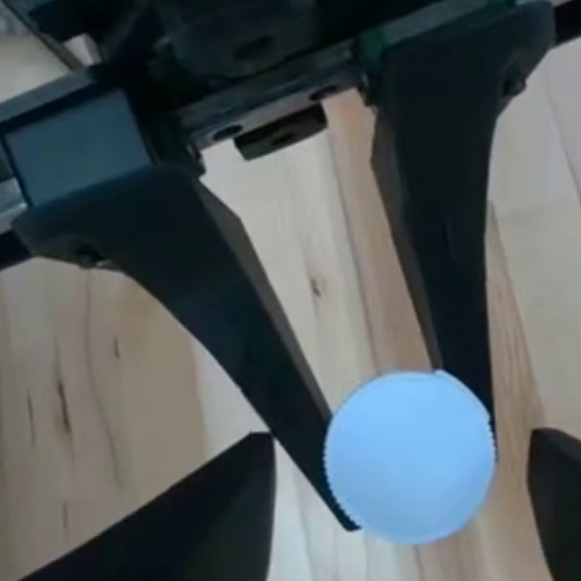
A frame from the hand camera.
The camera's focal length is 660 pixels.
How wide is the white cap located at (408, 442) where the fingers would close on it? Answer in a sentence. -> A gripper closing on the white cap located at (408, 442) needs an opening of about 26 millimetres.
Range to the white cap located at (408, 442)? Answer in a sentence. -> The camera's distance to the white cap located at (408, 442) comes out to 102 millimetres.
